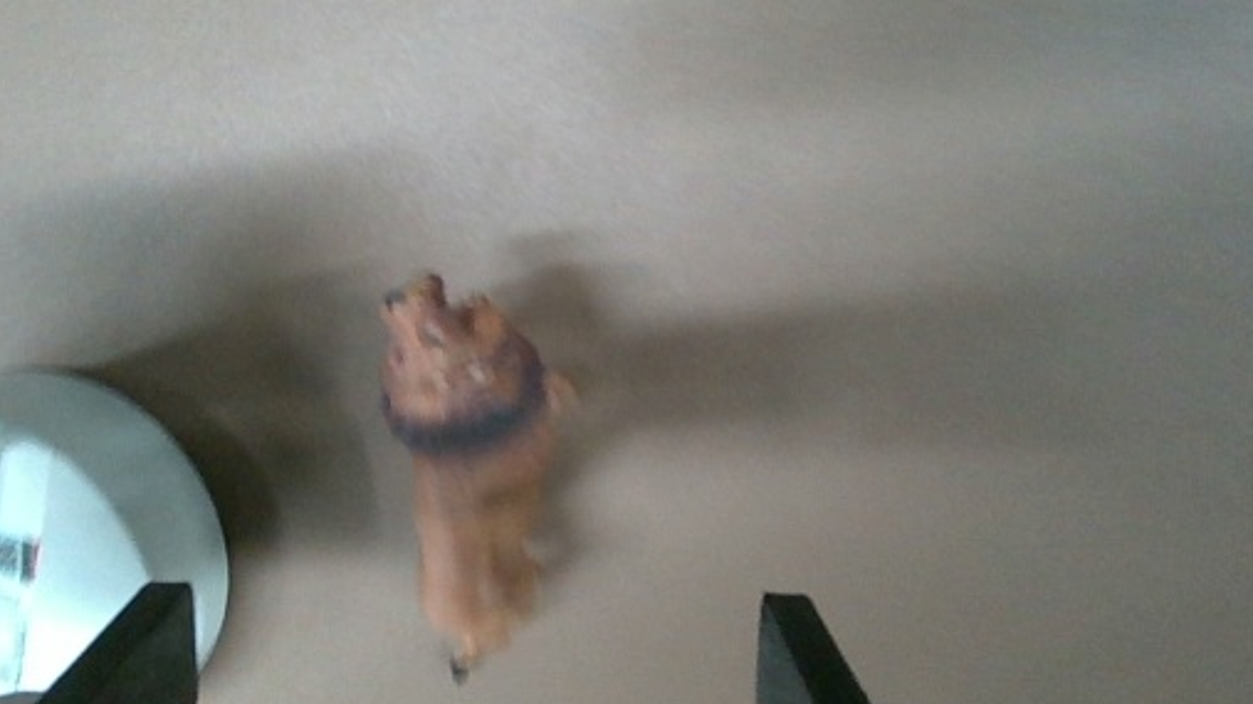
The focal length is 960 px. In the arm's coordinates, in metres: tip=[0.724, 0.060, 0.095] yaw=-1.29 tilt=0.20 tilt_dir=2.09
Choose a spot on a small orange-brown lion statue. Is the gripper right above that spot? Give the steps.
Small orange-brown lion statue: pixel (465, 473)
Spot straight below the gripper: (576, 461)
Gap right in the picture ≈ -0.011 m
Gap up in the picture ≈ 0.019 m
Picture right, in the arm's axes = (cos(yaw), sin(yaw)) = (cos(-1.29), sin(-1.29)) = (0.277, -0.961)
Picture up, in the arm's axes = (-sin(yaw), cos(yaw)) = (0.961, 0.277)
Move = gap right · picture right + gap up · picture up = -0.011 · (0.277, -0.961) + 0.019 · (0.961, 0.277) = (0.015, 0.016) m
New position = tip + move = (0.724, 0.060) + (0.015, 0.016) = (0.739, 0.076) m
Distance to move = √(0.015² + 0.016²) = 0.022 m
Lined up (within 0.02 m)? 0.022 ≥ 0.02, so no
